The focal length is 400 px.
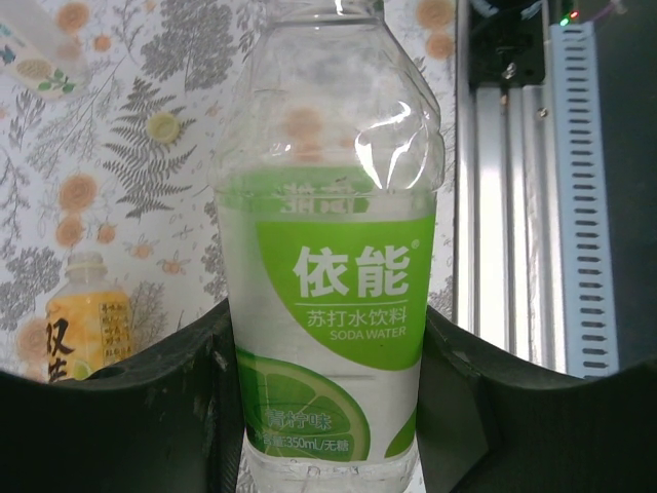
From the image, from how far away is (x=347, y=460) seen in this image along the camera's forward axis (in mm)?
108

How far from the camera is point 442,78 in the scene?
396 millimetres

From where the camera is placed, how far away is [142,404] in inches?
2.38

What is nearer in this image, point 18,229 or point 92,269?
point 92,269

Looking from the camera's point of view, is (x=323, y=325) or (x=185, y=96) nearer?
(x=323, y=325)

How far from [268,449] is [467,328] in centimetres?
27.0

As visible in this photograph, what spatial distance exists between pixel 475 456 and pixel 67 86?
50.2 cm

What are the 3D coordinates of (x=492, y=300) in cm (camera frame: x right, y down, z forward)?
(14.5, 4.6, 34.5)

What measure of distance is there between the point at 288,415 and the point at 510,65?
0.401m

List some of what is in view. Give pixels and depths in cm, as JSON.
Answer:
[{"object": "amber bottle", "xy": [87, 327], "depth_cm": 31.2}, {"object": "green label", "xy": [329, 288], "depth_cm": 9.0}]

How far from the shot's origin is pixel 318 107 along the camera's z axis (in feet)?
0.292

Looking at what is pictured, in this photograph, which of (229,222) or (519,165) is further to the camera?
(519,165)

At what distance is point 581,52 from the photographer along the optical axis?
0.388m

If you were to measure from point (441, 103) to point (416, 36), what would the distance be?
8.1 centimetres

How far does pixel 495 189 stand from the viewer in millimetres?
367

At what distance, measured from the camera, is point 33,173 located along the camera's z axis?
41.4cm

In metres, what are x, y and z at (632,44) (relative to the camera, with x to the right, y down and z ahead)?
(0.298, -0.196, 0.386)

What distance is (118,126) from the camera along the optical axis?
417 millimetres
